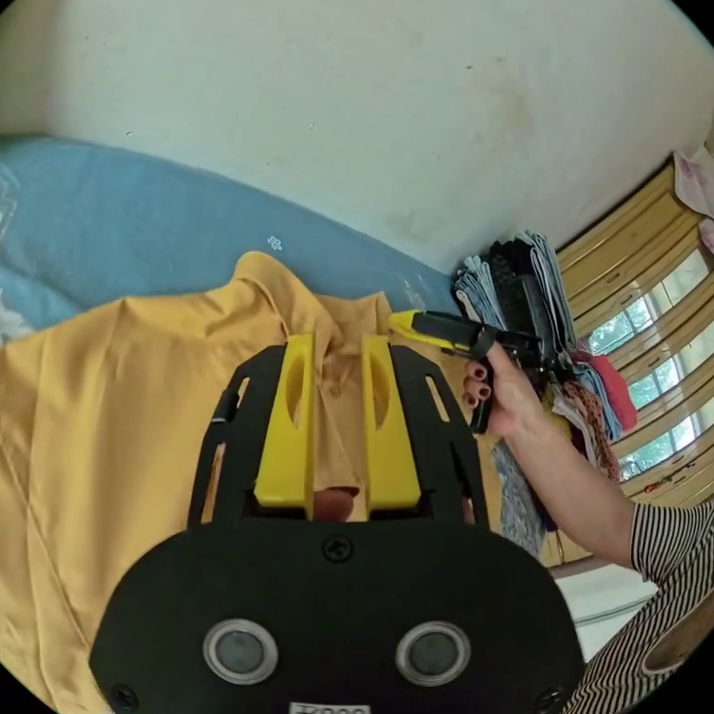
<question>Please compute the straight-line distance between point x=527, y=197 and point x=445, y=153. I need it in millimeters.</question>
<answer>495</answer>
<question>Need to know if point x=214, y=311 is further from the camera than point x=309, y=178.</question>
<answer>no</answer>
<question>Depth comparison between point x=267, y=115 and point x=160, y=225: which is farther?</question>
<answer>point x=267, y=115</answer>
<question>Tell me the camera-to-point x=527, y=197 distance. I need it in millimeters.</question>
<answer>752</answer>
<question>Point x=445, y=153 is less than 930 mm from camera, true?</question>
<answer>yes</answer>
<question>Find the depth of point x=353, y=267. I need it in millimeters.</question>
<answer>505</answer>
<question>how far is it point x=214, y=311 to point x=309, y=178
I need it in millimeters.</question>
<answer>385</answer>
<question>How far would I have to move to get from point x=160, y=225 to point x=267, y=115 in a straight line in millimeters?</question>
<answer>255</answer>
